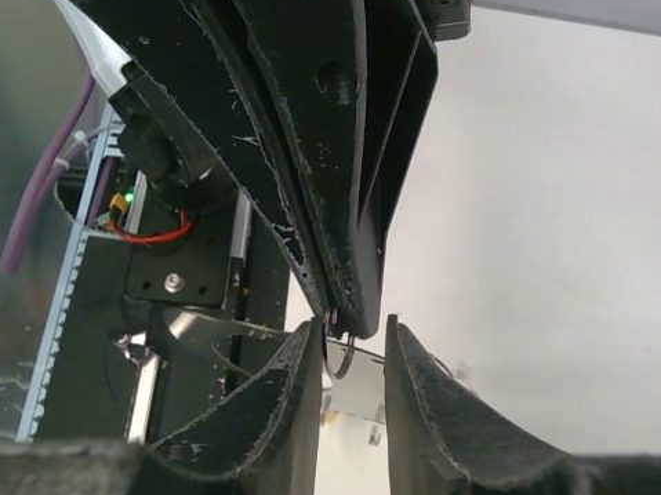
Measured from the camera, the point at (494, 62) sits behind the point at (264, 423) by forty-nine centimetres.
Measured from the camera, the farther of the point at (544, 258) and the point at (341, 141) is the point at (544, 258).
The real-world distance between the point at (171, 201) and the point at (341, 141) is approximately thirty-five centimetres.
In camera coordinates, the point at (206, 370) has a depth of forty-two centimetres.
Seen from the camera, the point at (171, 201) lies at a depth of forty-four centimetres.
